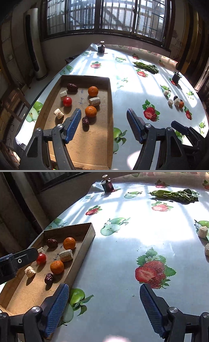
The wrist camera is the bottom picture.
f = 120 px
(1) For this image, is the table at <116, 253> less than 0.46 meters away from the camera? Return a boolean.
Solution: True
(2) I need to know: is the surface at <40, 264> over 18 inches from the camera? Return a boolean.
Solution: False
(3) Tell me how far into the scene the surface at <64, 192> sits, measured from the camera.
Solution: About 1508 millimeters.
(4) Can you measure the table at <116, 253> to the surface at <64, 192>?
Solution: About 1636 millimeters.
